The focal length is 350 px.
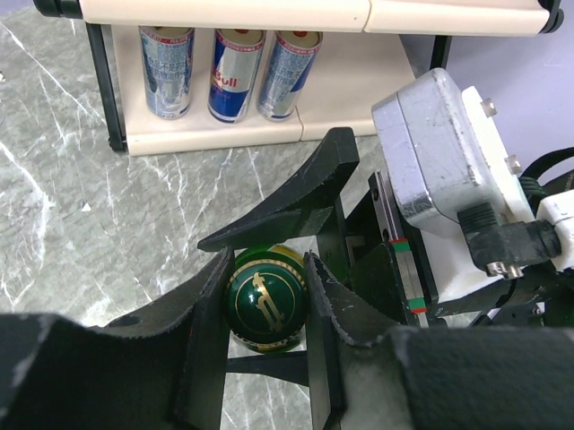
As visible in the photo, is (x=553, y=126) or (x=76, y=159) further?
(x=553, y=126)

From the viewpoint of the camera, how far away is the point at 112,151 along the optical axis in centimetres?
43.4

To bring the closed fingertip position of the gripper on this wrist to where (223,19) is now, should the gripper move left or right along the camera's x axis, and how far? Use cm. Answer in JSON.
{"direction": "left", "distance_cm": 4.3}

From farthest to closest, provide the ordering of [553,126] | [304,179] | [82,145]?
[553,126], [82,145], [304,179]

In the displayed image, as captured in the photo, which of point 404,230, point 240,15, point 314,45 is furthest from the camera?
point 314,45

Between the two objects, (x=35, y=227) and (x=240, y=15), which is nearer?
(x=240, y=15)

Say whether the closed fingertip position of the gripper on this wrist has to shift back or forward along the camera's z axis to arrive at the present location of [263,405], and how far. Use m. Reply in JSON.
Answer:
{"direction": "back", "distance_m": 0.083}

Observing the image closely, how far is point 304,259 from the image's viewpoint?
142 mm

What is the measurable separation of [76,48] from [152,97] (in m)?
0.16

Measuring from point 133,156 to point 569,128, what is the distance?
0.64 meters

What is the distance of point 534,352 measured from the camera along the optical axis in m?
0.04

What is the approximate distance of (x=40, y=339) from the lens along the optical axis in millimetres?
33

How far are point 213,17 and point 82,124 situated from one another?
0.856ft

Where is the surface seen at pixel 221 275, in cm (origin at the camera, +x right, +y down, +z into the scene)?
(-2.0, 1.9, 11.3)

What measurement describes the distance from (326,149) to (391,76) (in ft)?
1.58

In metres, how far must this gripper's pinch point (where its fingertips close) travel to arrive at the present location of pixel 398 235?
0.06

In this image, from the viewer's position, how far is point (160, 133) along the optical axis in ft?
1.41

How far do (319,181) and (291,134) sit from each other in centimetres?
34.1

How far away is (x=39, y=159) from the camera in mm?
407

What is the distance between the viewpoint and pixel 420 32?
34.6 cm

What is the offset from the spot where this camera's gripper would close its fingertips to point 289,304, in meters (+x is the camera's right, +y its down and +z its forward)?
(0.007, 0.004, -0.060)

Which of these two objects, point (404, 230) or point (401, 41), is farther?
point (401, 41)

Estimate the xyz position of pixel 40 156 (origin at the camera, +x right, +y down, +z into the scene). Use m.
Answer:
(-0.289, -0.072, 0.409)

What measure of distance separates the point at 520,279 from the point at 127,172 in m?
0.41

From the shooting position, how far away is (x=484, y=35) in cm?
37.5

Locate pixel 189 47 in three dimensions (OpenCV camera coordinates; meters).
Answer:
(-0.097, -0.171, 0.351)

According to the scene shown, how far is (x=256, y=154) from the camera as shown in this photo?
0.49 m
